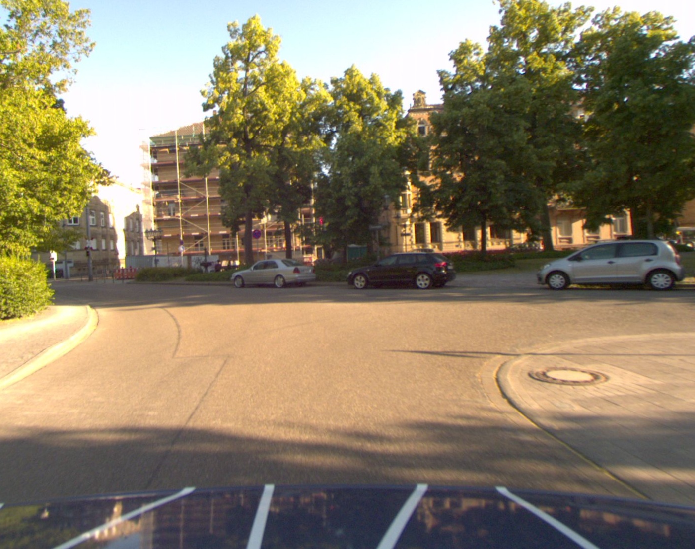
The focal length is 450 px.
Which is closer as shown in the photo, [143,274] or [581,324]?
[581,324]

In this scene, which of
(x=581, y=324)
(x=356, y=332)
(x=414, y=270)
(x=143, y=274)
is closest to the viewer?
(x=356, y=332)

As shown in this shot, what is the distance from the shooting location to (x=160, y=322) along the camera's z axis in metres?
11.5

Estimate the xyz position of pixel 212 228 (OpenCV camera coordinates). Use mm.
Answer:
(-15579, -5183, 49134)

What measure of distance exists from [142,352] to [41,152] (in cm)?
1322

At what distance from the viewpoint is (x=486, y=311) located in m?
11.8

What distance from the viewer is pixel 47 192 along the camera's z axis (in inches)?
437

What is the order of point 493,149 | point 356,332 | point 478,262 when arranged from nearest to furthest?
point 356,332, point 493,149, point 478,262

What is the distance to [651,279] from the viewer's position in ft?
47.3

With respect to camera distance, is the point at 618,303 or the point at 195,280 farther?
the point at 195,280

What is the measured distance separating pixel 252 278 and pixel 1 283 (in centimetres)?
1231

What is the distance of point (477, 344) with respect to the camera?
28.2ft

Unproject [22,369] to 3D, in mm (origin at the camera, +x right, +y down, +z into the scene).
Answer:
(-5285, 1555, 6567)

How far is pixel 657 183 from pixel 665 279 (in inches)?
190

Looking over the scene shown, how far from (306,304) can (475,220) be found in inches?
507

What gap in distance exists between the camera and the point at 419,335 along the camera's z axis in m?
9.18

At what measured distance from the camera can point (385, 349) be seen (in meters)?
7.94

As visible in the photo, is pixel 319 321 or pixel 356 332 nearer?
pixel 356 332

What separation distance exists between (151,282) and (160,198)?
21205 millimetres

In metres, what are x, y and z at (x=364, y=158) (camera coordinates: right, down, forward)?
(0.65, -6.18, 24.27)

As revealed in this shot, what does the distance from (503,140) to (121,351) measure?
21.5 meters

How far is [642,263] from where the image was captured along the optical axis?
14.3 m

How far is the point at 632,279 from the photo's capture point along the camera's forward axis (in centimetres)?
1439
